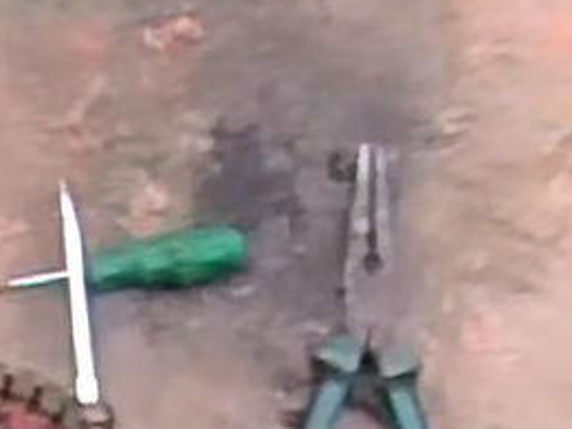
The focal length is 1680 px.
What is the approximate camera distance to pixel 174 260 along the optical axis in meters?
0.71

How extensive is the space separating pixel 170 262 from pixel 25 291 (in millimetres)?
63

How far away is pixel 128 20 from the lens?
0.75 meters

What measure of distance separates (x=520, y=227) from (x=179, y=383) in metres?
0.17

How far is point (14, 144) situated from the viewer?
2.371 feet

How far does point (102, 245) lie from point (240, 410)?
9.2 cm

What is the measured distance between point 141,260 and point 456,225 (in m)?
0.14

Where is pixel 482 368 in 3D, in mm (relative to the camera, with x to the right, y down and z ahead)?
(84, 66, 736)

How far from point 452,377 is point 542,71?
145 millimetres

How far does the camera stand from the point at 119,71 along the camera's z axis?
2.443ft

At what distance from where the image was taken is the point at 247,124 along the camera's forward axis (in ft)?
2.45

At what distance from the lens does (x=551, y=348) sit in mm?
744

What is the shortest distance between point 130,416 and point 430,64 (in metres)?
0.21

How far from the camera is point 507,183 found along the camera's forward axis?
0.76 m

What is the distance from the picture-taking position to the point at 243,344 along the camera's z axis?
72.5cm

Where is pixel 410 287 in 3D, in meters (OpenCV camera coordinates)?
(0.053, 0.031, 0.736)

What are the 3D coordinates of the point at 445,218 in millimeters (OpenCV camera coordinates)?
(69, 2, 751)

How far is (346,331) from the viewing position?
72.2cm
